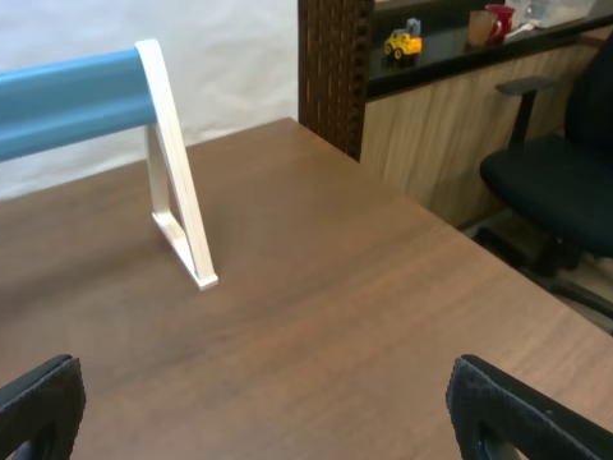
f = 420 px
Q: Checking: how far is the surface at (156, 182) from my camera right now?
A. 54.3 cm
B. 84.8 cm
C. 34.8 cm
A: A. 54.3 cm
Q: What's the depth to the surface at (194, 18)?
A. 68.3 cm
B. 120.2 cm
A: A. 68.3 cm
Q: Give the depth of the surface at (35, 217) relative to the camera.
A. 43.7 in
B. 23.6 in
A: B. 23.6 in
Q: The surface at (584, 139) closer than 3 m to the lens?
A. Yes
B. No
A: A. Yes
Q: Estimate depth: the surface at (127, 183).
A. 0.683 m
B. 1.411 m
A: A. 0.683 m
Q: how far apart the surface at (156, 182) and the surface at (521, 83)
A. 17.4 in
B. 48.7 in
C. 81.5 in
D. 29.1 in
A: B. 48.7 in
